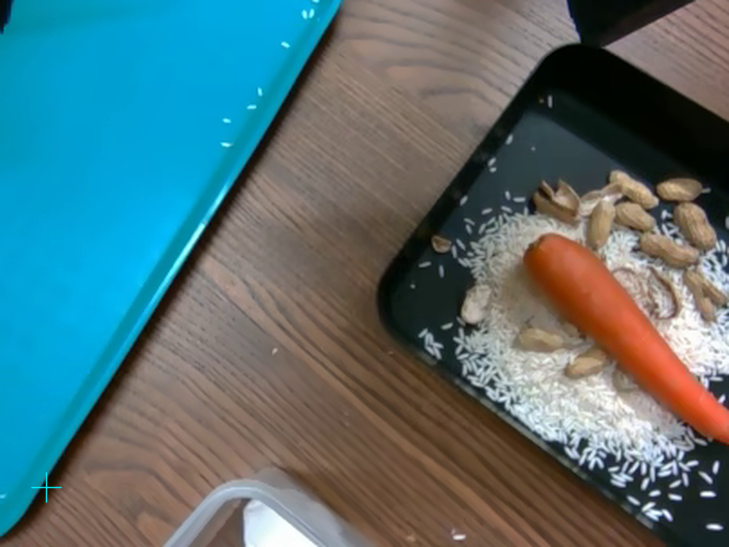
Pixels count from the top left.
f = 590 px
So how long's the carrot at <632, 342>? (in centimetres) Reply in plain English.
It's about 13.1 cm long.
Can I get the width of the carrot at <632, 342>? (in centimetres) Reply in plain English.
Maybe 2.5 cm.
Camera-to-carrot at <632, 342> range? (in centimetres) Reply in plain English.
Roughly 27.7 cm from the viewpoint.
